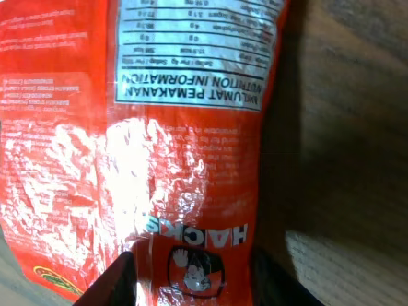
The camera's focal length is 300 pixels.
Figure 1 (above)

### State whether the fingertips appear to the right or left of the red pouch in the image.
Right.

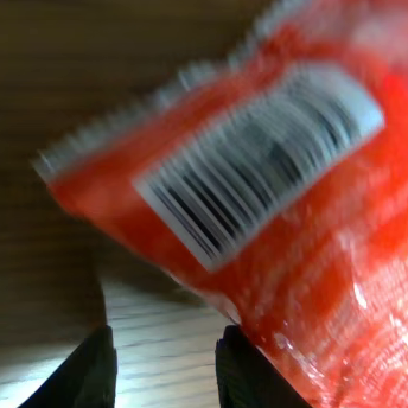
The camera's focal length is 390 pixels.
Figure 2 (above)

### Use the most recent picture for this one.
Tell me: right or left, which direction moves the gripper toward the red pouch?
Right.

